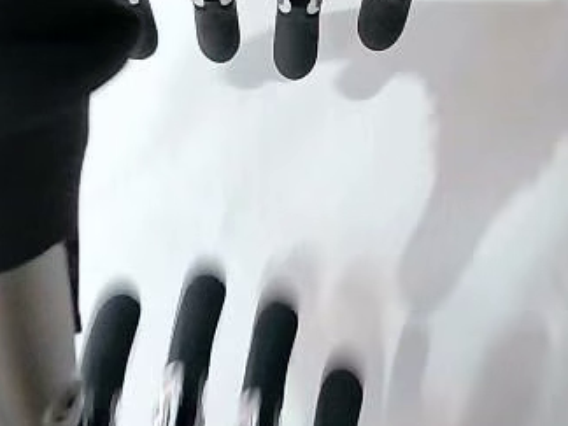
How far away from the viewer does point (386, 13) sit, in cm? Answer in a sentence.

The camera sees point (386, 13) at a depth of 18.5 cm.

Out of point (225, 4) and point (42, 407), which is closer in? Answer in a sentence.

From the camera's viewpoint, the closer of point (225, 4) and point (42, 407) is point (42, 407).

Find the depth of point (99, 347). In cm, please. Answer in a sentence.

The camera is separated from point (99, 347) by 14.4 cm.

What is the distance between the camera and point (55, 107), in cm? Answer in a sentence.

The range from the camera to point (55, 107) is 6.1 cm.

